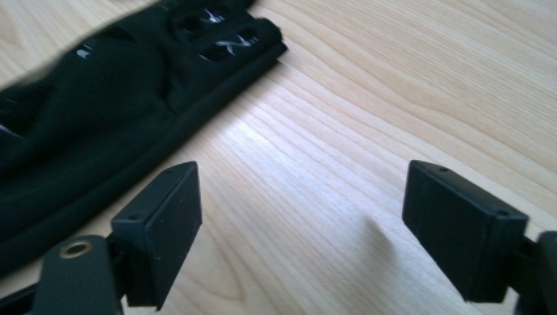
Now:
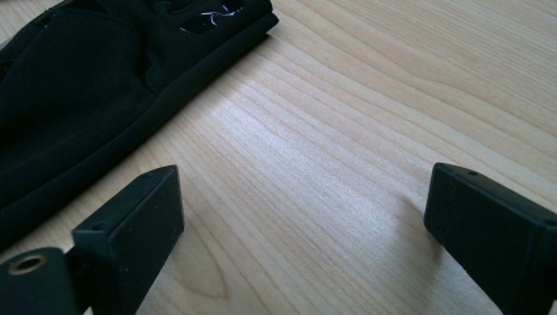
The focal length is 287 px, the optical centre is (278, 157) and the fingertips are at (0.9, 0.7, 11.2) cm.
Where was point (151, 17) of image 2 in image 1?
[175, 46]
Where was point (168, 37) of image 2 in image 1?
[189, 64]
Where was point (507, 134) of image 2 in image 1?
[492, 158]
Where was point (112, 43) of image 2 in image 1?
[140, 70]
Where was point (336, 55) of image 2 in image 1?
[340, 81]
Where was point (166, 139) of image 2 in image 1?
[186, 156]
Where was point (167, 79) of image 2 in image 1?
[188, 102]
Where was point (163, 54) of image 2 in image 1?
[185, 79]
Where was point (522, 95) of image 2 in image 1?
[505, 122]
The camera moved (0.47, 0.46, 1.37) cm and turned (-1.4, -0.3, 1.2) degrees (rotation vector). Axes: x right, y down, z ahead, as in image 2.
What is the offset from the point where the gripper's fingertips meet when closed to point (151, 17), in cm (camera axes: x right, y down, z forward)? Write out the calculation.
Same point in image 1: (175, 46)
Lens distortion: small
Without the rotation = (175, 46) rotated by (1.4, 0.3, -1.2) degrees = (173, 40)
Shift in y = 40 − 17 = 23 px
Pixels from centre = 40 − 157 = -117 px
Depth = (focal length × move down − pixels from centre × move ahead) / shift = (287 × 0.46 − (-117) × 1.37) / 23 = (132.02 − (-160.29)) / 23 = 292.31 / 23 = 12.7 cm
Right of the camera = (x − centre x) × depth / focal length = (151 − 278) × 12.7 / 287 = -5.6 cm
Down from the camera = (y − centre y) × depth / focal length = (17 − 157) × 12.7 / 287 = -6.2 cm
From the fingertips = (right, down, depth) − fingertips = (-5.6, -6.2, 12.7) − (0.9, 0.7, 11.2) = (-6.5, -6.9, 1.5) cm
Between the fingers? no
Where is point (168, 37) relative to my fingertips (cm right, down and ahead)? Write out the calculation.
Same point in image 1: (189, 64)
Lens distortion: small
Without the rotation = (189, 64) rotated by (1.4, 0.3, -1.2) degrees = (188, 58)
Shift in y = 58 − 37 = 21 px
Pixels from centre = 58 − 157 = -99 px
Depth = (focal length × move down − pixels from centre × move ahead) / shift = (287 × 0.46 − (-99) × 1.37) / 21 = (132.02 − (-135.63)) / 21 = 267.65 / 21 = 12.7 cm
Right of the camera = (x − centre x) × depth / focal length = (168 − 278) × 12.7 / 287 = -4.9 cm
Down from the camera = (y − centre y) × depth / focal length = (37 − 157) × 12.7 / 287 = -5.3 cm
From the fingertips = (right, down, depth) − fingertips = (-4.9, -5.3, 12.7) − (0.9, 0.7, 11.2) = (-5.8, -6.0, 1.5) cm
Between the fingers? no
